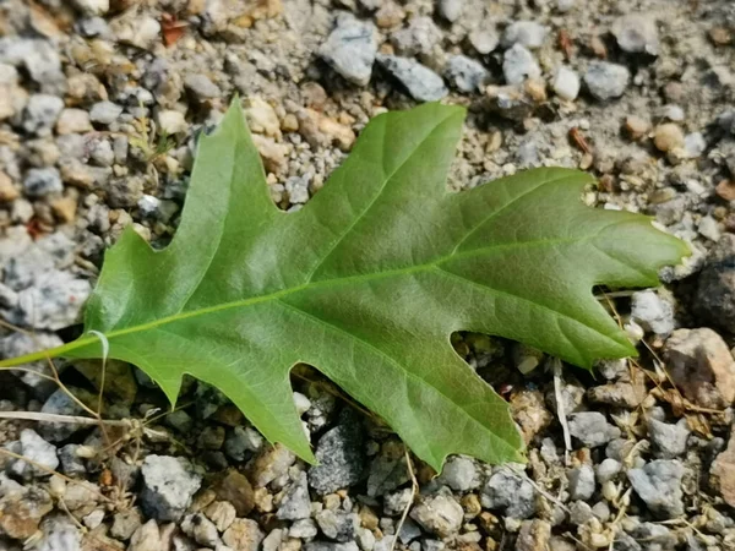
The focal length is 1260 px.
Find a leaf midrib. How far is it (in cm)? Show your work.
Pixel: (328, 284)
Edge pixels: (0, 363), (598, 235)
Span in the image = sqrt((598 - 0)^2 + (363 - 235)^2) = 612 px
Physical span: about 12.4 cm
Depth = focal length * physical span / span in the image = 1260 * 12.4 / 612 = 25.5 cm
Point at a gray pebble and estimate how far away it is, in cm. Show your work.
Pixel: (338, 457)
Edge pixels: (324, 494), (354, 416)
Span in the image = sqrt((354 - 324)^2 + (494 - 416)^2) = 84 px
Physical span: about 1.7 cm
Depth = focal length * physical span / span in the image = 1260 * 1.7 / 84 = 25.5 cm
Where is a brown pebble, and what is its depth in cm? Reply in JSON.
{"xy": [237, 492], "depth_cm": 25.3}
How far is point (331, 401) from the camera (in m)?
0.26
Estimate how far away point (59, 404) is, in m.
0.25
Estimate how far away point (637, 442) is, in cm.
26.2
